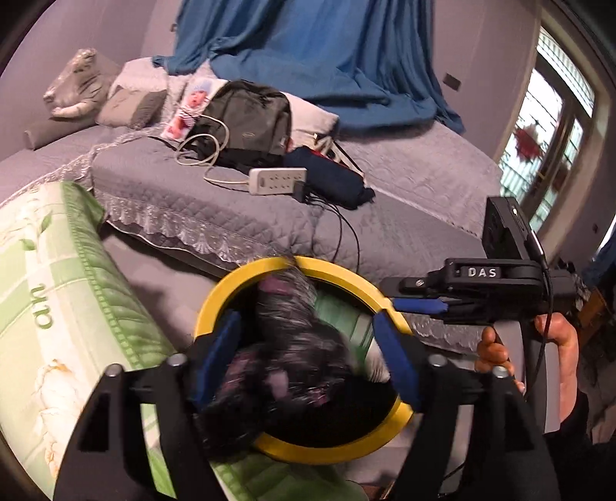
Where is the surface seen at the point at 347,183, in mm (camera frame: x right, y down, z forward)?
(133, -224, 770)

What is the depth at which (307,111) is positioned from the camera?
2.935 ft

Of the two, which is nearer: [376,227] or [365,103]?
[376,227]

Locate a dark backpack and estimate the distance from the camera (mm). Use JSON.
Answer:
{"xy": [246, 120], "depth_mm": 809}

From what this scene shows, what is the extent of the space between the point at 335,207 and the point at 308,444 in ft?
2.156

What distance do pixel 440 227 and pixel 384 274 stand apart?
20.67 inches

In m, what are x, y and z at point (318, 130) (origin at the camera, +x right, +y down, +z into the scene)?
(0.044, -0.515, 0.924)

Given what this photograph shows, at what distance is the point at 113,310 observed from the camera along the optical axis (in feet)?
0.561

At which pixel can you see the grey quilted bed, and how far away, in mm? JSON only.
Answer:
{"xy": [410, 221], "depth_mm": 892}

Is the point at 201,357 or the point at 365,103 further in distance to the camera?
the point at 365,103

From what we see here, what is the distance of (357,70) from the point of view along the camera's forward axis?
3.371 ft

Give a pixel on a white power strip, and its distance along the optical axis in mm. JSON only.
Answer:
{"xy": [278, 180], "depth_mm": 682}

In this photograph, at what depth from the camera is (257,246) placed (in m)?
0.645

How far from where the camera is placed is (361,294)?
13.34 inches

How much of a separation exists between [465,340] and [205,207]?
1.066 meters

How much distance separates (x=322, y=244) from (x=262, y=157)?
1.373 ft

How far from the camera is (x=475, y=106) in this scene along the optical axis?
3.400 feet

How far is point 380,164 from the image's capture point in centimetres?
106.4

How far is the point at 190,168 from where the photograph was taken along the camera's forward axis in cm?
69.5
